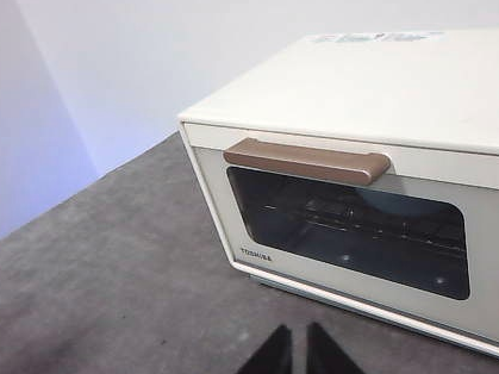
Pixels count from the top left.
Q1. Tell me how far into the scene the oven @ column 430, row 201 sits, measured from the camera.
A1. 359 mm

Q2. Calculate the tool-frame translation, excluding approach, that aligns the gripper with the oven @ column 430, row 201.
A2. Right 89 mm, down 52 mm

